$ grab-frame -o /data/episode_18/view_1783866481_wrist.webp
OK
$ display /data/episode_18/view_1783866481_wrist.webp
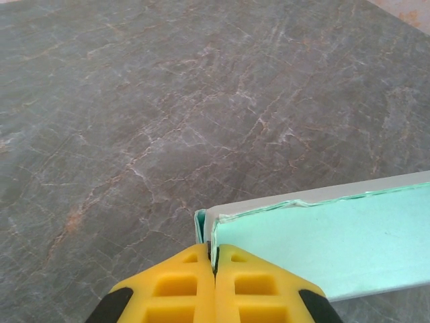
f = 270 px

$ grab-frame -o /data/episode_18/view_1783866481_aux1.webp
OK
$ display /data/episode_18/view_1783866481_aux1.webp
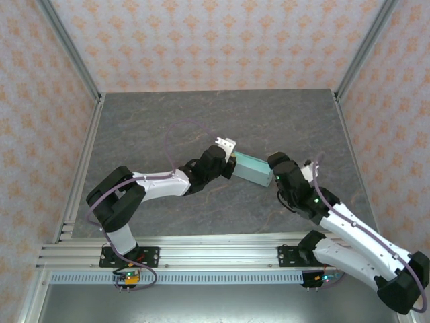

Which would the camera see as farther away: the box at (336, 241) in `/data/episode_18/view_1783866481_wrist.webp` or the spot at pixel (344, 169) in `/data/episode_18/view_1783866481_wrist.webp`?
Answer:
spot at pixel (344, 169) in `/data/episode_18/view_1783866481_wrist.webp`
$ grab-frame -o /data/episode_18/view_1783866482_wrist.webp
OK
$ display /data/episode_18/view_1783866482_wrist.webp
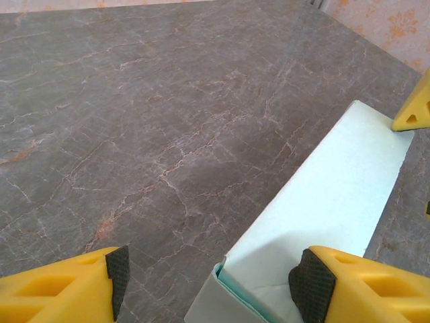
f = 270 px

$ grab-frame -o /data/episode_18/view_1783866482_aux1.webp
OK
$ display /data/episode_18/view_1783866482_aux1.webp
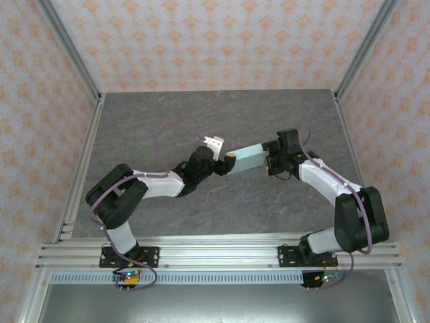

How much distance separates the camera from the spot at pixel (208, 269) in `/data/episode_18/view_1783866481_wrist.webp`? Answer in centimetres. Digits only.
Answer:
7.2
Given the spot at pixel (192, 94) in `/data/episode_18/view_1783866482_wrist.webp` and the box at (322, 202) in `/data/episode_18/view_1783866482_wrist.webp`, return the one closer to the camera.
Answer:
box at (322, 202) in `/data/episode_18/view_1783866482_wrist.webp`
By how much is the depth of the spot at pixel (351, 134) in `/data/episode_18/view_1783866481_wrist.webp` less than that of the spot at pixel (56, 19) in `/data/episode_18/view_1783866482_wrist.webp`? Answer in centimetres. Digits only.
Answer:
7.4
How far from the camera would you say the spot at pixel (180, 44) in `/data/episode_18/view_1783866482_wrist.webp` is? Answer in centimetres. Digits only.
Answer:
37.4
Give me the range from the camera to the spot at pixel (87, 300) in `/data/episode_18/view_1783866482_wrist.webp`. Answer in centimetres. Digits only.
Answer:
6.5
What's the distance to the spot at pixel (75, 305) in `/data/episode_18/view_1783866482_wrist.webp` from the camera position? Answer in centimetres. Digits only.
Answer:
6.1
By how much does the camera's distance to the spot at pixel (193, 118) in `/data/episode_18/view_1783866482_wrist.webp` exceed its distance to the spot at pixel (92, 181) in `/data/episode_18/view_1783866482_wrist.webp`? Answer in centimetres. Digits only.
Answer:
6.8
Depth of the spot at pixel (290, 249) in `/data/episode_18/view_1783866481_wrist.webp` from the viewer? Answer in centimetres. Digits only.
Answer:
10.2
